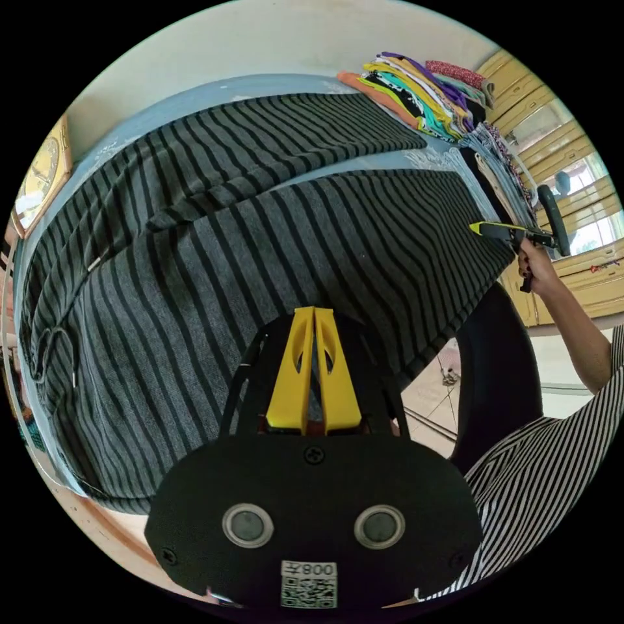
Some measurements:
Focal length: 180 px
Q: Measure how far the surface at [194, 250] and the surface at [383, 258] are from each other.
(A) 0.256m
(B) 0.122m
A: A
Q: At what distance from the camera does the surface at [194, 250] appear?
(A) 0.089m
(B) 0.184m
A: B
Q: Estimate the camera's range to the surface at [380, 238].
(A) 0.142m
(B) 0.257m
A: B
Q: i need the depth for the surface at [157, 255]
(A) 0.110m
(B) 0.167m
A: B
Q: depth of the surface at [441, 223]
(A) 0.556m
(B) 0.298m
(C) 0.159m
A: B
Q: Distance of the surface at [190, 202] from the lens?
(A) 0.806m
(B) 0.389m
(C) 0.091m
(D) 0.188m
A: D
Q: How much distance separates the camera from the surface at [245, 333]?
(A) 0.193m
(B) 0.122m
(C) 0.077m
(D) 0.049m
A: A
